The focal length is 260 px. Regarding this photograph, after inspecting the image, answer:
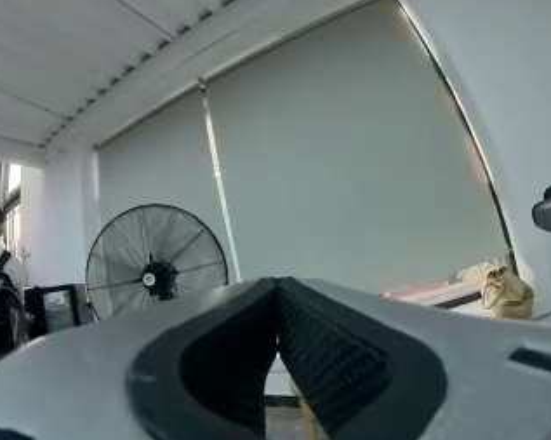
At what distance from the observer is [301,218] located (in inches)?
68.36

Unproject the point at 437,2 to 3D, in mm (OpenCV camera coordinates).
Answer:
(1027, -1258, 1089)

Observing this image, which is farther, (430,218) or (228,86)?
(228,86)

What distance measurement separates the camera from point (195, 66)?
73.80 inches

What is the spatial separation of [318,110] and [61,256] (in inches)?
129.42

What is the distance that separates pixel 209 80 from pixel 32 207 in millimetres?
3440

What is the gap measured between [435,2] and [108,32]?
2.395 meters

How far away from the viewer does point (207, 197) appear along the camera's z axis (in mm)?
2033

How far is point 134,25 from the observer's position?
4.949 feet

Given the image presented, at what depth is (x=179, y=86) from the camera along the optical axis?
2.033 metres

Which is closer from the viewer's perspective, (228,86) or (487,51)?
(487,51)

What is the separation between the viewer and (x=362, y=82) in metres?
1.519

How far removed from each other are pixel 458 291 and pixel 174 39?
283.9 centimetres

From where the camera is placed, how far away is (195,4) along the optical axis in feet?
4.859

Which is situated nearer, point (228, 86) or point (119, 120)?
point (228, 86)

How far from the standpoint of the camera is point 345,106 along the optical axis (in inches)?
62.04

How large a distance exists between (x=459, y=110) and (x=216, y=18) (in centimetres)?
189.0

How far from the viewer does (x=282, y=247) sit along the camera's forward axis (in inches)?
70.91

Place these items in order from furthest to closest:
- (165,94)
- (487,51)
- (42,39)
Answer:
(165,94), (42,39), (487,51)

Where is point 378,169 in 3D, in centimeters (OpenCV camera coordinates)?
(63.2, -29.0, 153.2)

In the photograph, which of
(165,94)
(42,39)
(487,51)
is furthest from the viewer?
(165,94)

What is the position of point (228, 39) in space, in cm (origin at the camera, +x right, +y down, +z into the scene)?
(-36.8, -137.5, 167.4)

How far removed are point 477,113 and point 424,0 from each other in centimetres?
78.7
